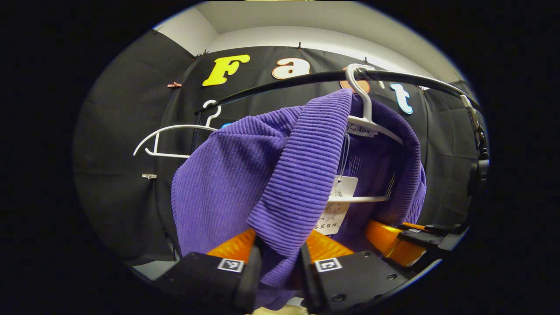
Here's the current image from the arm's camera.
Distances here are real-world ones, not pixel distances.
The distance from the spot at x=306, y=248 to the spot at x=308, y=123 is 100 mm.
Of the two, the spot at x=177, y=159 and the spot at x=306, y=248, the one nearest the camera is the spot at x=306, y=248.
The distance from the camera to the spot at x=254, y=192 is 111 mm.
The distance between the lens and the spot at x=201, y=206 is 109 mm.
